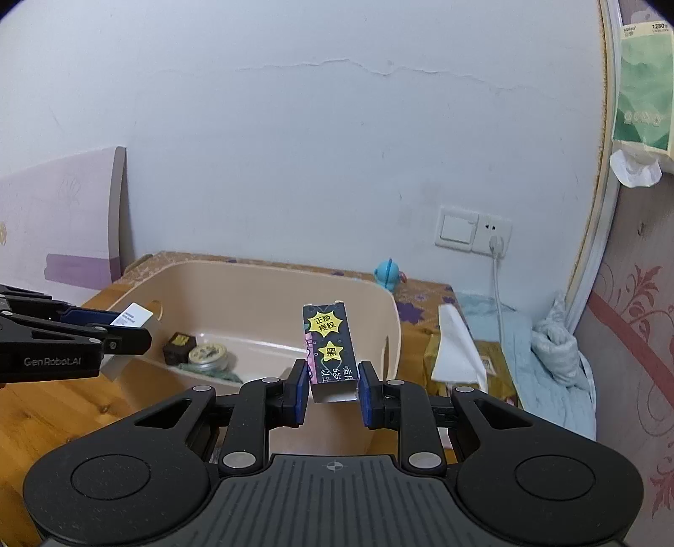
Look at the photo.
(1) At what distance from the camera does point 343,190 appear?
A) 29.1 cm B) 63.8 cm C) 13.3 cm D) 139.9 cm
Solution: B)
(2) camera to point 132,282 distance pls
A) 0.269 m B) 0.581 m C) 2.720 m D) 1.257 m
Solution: B)
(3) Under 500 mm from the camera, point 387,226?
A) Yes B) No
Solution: B)
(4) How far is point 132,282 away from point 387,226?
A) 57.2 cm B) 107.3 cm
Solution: A)
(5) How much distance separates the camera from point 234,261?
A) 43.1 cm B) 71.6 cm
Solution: B)
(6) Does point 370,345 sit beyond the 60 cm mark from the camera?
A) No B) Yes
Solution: A)
